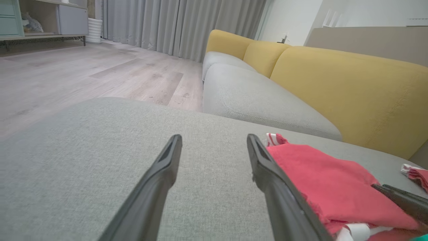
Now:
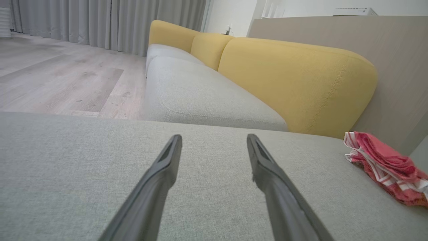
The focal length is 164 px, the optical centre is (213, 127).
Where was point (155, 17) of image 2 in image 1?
[213, 27]
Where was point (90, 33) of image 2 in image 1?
[158, 41]
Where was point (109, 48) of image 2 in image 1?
[171, 54]
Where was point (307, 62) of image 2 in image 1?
[371, 74]
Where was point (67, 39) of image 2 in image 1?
[140, 45]
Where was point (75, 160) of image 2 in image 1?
[185, 132]
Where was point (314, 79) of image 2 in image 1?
[377, 92]
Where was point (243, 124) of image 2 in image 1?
[295, 130]
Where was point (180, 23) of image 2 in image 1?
[236, 32]
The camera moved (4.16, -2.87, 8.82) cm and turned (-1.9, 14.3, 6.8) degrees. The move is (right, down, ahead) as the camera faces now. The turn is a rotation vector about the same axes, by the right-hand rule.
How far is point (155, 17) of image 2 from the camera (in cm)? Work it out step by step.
In image 1: (213, 27)
Lens distortion: small
Corrected for the turn = (213, 27) rotated by (1.9, -14.3, -6.8) degrees = (158, 18)
Shift in x = 158 − 155 = 3 px, too small to triangulate
Estimated depth ≈ 288.0 cm
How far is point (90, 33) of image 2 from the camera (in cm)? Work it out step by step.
In image 1: (158, 41)
Lens distortion: too large to triangulate
Estimated depth ≈ 266.6 cm
